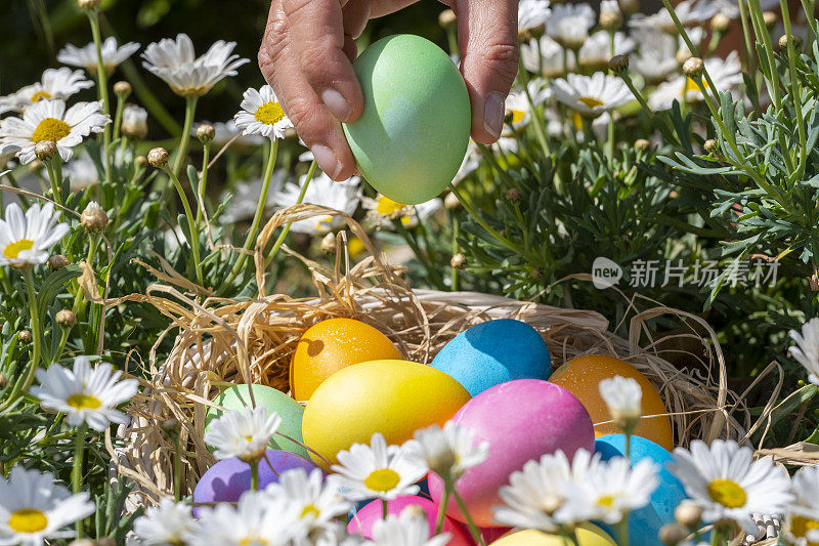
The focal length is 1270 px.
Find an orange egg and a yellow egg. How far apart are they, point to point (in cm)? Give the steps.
Orange egg: pixel (595, 405), depth ≈ 47.3 cm
Yellow egg: pixel (378, 404), depth ≈ 44.2 cm
Gap in the image plane ≈ 8.0 cm
Depth gap = 47.3 − 44.2 = 3.1 cm
Distance = √(gap in the image plane² + depth gap²) = √(8.0² + 3.1²) = 8.6 cm
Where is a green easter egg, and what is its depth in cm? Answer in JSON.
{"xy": [410, 118], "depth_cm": 45.0}
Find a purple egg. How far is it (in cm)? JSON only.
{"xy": [515, 438], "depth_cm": 41.2}
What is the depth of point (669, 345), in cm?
55.7
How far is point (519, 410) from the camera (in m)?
0.421
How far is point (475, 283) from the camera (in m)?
0.634
